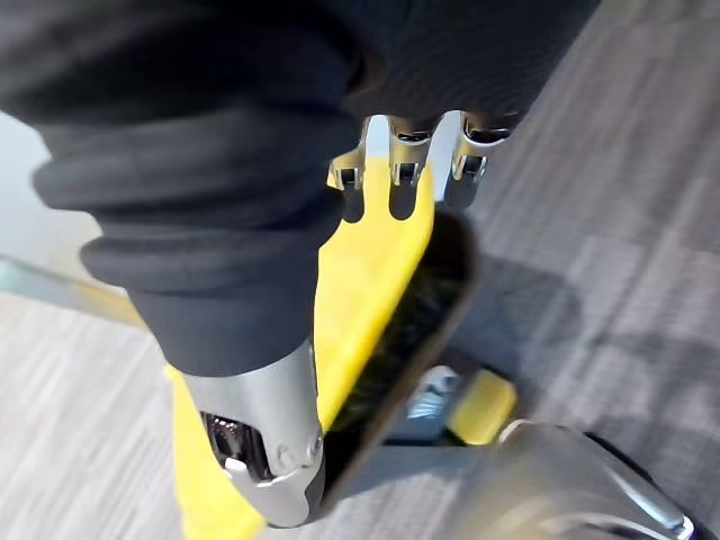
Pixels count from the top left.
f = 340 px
Question: If I'm looking through this camera, how far away is the spot at (257,474)? (Unit: meters) Format: JSON
Answer: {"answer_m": 0.079}

Question: Please tell me the depth of the spot at (640,174) as seen from the camera. (Unit: meters) Format: JSON
Answer: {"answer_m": 0.614}

Question: Tell which is farther away: the spot at (423,120) or the spot at (583,329). Format: JSON
Answer: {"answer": "spot at (583,329)"}

Question: Is the spot at (245,333) or the spot at (624,393) the nearer one? Format: JSON
Answer: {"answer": "spot at (245,333)"}

Question: How far is the spot at (601,203) from me, looking through this camera? (Unit: meters) Format: JSON
Answer: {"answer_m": 0.615}

Question: If I drew a straight line from the spot at (423,120) to the spot at (583,329), how long would it be? (Unit: meters) Format: JSON
Answer: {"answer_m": 0.578}

